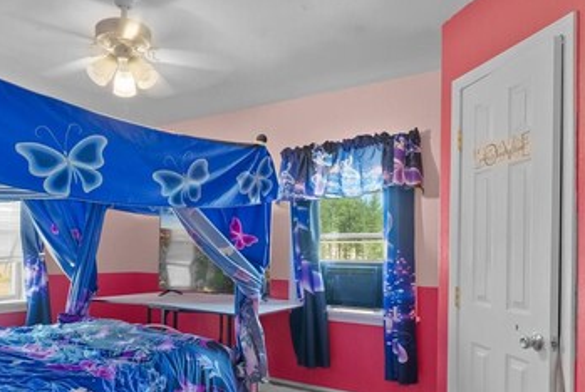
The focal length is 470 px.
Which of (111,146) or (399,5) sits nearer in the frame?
(111,146)

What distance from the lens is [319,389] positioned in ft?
11.8

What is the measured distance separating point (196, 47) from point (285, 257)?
183 cm

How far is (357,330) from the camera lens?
360cm

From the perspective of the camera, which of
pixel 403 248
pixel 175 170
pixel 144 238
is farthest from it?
pixel 144 238

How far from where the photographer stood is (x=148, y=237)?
4.83 meters

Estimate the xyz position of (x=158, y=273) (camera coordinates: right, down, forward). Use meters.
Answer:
(-1.38, 0.80, 4.62)

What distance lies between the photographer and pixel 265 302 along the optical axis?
3736mm

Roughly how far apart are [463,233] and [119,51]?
2098mm

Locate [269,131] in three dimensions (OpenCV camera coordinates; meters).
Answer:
(-0.22, -0.55, 4.21)

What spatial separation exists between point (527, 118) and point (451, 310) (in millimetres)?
997

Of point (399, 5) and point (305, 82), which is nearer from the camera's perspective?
point (399, 5)

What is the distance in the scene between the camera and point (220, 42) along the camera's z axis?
9.90ft

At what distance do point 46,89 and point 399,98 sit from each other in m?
2.74

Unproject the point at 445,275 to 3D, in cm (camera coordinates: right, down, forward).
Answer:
(82, 45, 261)

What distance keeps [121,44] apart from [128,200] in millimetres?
1049

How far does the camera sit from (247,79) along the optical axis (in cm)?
363

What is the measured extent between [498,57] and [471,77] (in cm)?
18

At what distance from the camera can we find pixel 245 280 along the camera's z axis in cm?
275

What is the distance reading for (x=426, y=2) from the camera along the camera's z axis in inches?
104

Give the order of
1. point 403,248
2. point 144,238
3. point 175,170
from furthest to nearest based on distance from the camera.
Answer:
point 144,238 → point 403,248 → point 175,170

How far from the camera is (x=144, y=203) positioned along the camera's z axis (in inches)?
84.1

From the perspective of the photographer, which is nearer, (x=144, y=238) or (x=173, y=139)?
(x=173, y=139)
